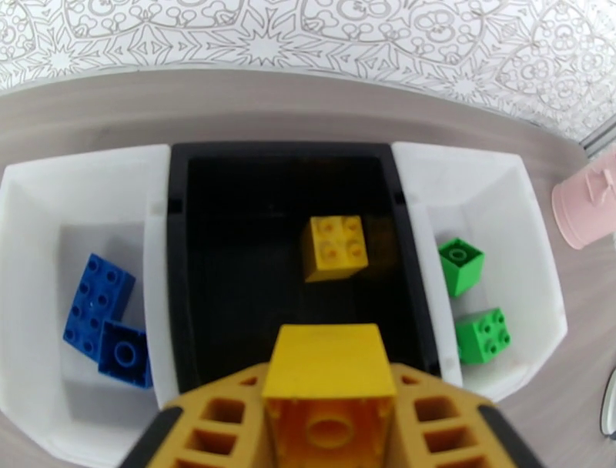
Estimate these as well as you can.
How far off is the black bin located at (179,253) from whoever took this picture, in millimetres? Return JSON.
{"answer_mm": 127}
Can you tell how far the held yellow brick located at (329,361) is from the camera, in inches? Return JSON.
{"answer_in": 2.8}
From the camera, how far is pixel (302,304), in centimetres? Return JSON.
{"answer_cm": 20.9}
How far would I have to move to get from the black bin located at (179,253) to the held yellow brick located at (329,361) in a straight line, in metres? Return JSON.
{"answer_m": 0.086}
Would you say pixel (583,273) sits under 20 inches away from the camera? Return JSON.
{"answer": true}
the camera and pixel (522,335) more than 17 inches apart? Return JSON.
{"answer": false}
